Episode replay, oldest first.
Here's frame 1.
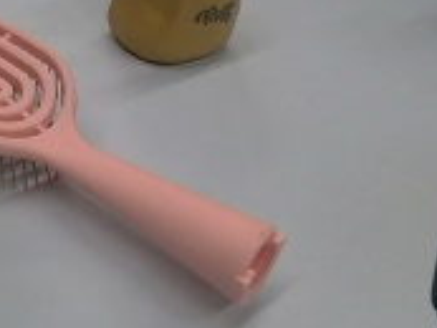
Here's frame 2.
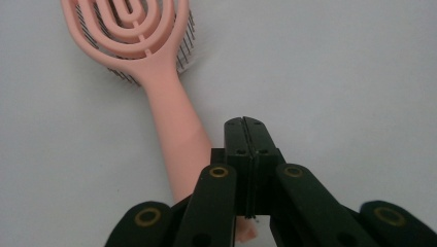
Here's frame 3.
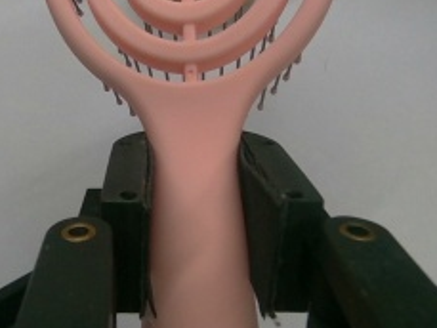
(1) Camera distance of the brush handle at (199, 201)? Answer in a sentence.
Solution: The scene depth at the brush handle at (199, 201) is 8.1 cm.
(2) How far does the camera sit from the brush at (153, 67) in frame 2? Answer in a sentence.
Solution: The camera sees the brush at (153, 67) in frame 2 at a depth of 12.6 cm.
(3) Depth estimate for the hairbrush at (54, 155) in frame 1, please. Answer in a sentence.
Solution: The range from the camera to the hairbrush at (54, 155) in frame 1 is 22.0 cm.
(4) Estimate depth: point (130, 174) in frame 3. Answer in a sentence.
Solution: The estimated depth of point (130, 174) in frame 3 from the camera is 7.4 cm.
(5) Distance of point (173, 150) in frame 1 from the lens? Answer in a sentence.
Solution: Seen from the camera, point (173, 150) in frame 1 lies at a depth of 28.1 cm.
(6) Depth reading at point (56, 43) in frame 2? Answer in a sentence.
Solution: Point (56, 43) in frame 2 sits 16.6 cm from the camera.
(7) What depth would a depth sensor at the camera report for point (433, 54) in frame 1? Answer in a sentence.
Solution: By my estimate, point (433, 54) in frame 1 is 44.6 cm from the camera.
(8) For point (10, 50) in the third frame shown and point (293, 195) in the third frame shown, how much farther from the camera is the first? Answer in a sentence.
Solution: With point (293, 195) in the third frame shown set to zero depth, point (10, 50) in the third frame shown sits at 17.7 cm.
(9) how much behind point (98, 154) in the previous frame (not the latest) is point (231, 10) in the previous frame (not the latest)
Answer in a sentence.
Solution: The depth of point (231, 10) in the previous frame (not the latest) minus the depth of point (98, 154) in the previous frame (not the latest) comes out to 3.9 cm.
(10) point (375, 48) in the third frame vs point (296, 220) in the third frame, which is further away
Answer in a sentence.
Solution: Of point (375, 48) in the third frame and point (296, 220) in the third frame, the camera is farther from point (375, 48) in the third frame.
